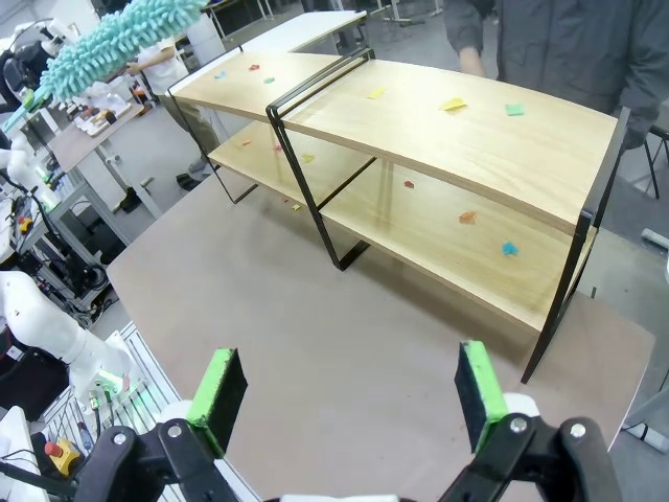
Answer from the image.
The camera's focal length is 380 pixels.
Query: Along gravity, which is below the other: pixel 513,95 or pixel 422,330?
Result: Pixel 422,330 is lower.
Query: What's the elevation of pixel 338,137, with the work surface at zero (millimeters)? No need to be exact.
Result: It's 333 millimetres up.
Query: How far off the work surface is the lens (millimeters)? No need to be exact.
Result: It's 562 millimetres up.
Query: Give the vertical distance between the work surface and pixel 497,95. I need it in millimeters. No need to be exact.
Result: Its height is 336 millimetres.
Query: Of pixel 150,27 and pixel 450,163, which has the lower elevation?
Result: It's pixel 450,163.
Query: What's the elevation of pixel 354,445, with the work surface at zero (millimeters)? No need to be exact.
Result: It's 0 millimetres up.
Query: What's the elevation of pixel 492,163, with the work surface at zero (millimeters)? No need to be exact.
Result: It's 335 millimetres up.
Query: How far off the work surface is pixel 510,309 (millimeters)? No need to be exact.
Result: It's 156 millimetres up.
